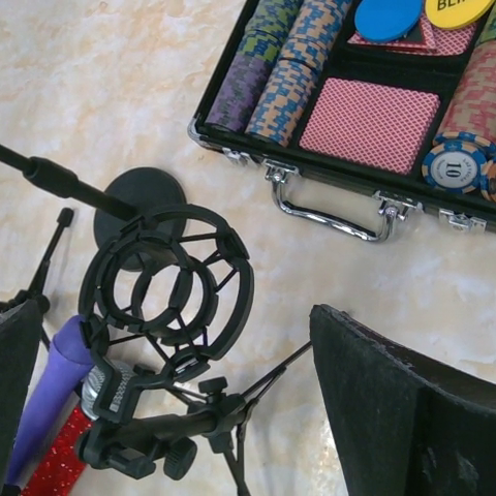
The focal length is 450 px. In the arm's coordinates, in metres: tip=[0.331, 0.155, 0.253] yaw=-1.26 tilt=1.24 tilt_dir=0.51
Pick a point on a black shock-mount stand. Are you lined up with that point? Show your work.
Black shock-mount stand: at (126, 441)
Going straight down, the gripper lands at: (331, 359)
Gap right in the picture ≈ -0.064 m
Gap up in the picture ≈ -0.048 m
Picture right, in the arm's axes = (cos(yaw), sin(yaw)) = (cos(-1.26), sin(-1.26)) = (0.306, -0.952)
Picture up, in the arm's axes = (-sin(yaw), cos(yaw)) = (0.952, 0.306)
Move = gap right × picture right + gap up × picture up = -0.064 × (0.306, -0.952) + (-0.048) × (0.952, 0.306) = (-0.065, 0.046) m
Goal = tip + move = (0.331, 0.155) + (-0.065, 0.046) = (0.266, 0.201) m
Length of the move = √((-0.065)² + 0.046²) = 0.080 m
Lined up (within 0.02 m)? 0.080 ≥ 0.02, so no
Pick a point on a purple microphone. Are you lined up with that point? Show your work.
Purple microphone: at (68, 366)
Going straight down, the gripper lands at: (331, 359)
Gap right in the picture ≈ -0.222 m
Gap up in the picture ≈ -0.002 m
Picture right, in the arm's axes = (cos(yaw), sin(yaw)) = (cos(-1.26), sin(-1.26)) = (0.306, -0.952)
Picture up, in the arm's axes = (-sin(yaw), cos(yaw)) = (0.952, 0.306)
Move = gap right × picture right + gap up × picture up = -0.222 × (0.306, -0.952) + (-0.002) × (0.952, 0.306) = (-0.070, 0.211) m
Goal = tip + move = (0.331, 0.155) + (-0.070, 0.211) = (0.261, 0.366) m
Length of the move = √((-0.070)² + 0.211²) = 0.222 m
Lined up (within 0.02 m)? 0.222 ≥ 0.02, so no
